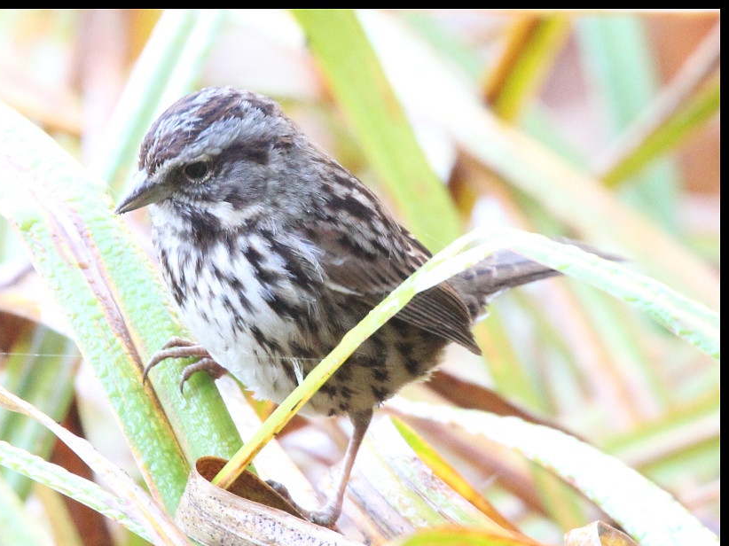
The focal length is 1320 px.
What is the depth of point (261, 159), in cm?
33.4
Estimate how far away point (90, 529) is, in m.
0.333
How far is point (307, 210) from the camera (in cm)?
33.5
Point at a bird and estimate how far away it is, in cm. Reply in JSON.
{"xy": [293, 264], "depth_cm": 32.5}
